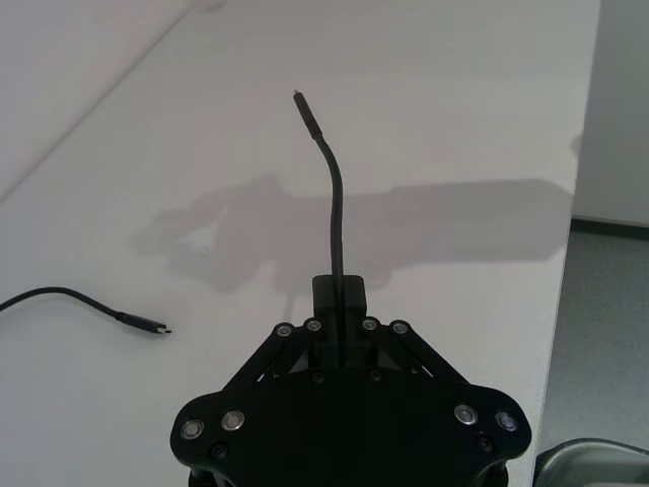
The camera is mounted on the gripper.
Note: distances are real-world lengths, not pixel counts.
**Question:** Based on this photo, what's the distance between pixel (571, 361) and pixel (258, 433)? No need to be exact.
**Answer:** Somewhere around 112 centimeters.

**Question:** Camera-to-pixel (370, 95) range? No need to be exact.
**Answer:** I'd estimate 42 centimeters.

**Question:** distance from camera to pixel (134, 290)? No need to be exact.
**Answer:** It's roughly 31 centimeters from the lens.

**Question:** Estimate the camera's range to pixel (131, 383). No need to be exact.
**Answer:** Its depth is about 26 centimeters.

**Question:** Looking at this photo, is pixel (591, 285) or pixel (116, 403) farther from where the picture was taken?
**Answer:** Pixel (591, 285), it's more distant.

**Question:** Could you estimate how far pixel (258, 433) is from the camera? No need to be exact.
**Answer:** Depth: 10 centimeters.

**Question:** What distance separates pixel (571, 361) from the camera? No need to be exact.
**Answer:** Depth: 99 centimeters.

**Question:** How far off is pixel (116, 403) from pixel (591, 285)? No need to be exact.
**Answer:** Best guess: 124 centimeters.

